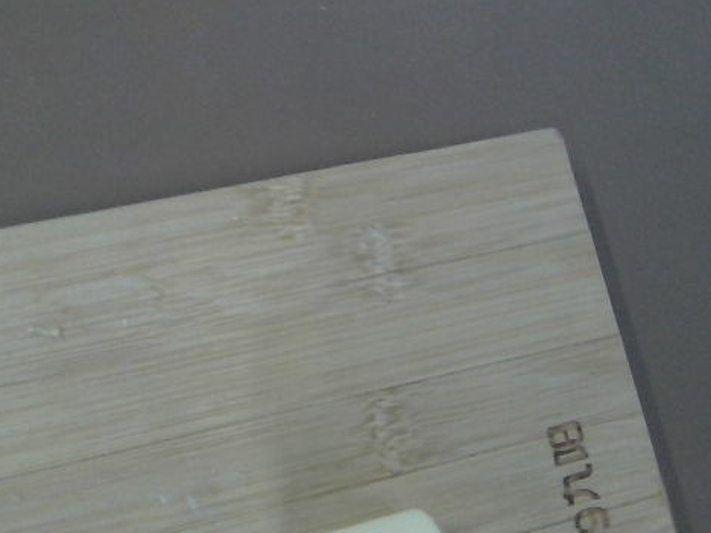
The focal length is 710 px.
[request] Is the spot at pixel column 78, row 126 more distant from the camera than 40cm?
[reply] no
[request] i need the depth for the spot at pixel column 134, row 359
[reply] Estimated at 18.1cm.
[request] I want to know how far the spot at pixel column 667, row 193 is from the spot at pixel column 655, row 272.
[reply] About 2.7cm.
